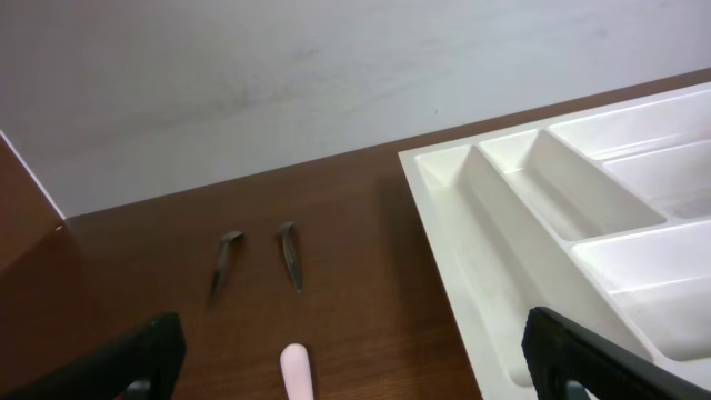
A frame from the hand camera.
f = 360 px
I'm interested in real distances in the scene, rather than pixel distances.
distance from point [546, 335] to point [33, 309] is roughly 57.1 cm
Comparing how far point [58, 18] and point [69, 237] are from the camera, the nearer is point [58, 18].
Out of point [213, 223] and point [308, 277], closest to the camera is point [308, 277].
